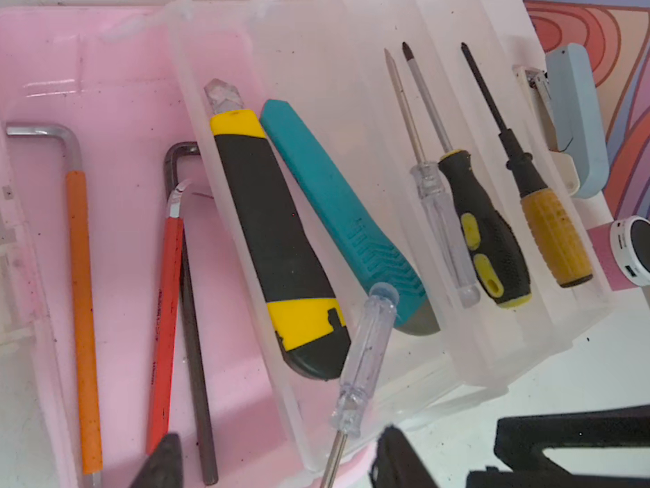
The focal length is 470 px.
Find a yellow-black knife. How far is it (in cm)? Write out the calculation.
Location: (273, 219)
Endpoints: (215, 80), (330, 380)
Apparent span = sqrt((330 - 215)^2 + (380 - 80)^2) = 321 px
Actual span: about 16.3 cm
Distance = focal length * actual span / apparent span = 470 * 16.3 / 321 = 23.9 cm
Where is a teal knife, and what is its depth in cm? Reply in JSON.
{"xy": [333, 198], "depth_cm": 26.7}
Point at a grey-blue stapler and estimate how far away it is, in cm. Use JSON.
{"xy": [576, 111], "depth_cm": 47.7}
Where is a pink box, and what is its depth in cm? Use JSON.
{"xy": [125, 111], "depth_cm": 32.4}
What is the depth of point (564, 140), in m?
0.489
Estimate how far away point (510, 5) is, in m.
0.594
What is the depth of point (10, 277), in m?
0.204
